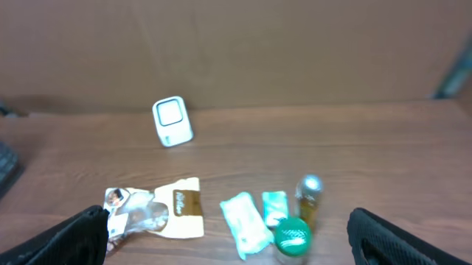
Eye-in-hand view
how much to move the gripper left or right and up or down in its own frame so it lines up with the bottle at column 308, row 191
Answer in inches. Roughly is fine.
right by 5 in, down by 7 in

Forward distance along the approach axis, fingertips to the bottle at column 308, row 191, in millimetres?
252 mm

